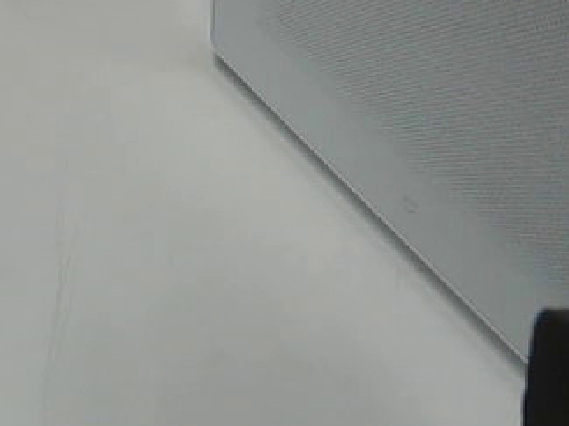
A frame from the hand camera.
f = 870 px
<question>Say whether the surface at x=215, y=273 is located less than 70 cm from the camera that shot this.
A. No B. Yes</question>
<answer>B. Yes</answer>
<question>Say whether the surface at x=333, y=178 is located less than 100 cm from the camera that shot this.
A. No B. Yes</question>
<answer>B. Yes</answer>
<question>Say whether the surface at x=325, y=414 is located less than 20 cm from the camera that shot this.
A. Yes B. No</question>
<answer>B. No</answer>
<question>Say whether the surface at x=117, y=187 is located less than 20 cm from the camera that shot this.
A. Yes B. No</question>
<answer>B. No</answer>
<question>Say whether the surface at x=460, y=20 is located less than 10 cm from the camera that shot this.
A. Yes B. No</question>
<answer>B. No</answer>
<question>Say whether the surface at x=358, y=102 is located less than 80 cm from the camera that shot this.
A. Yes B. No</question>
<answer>A. Yes</answer>
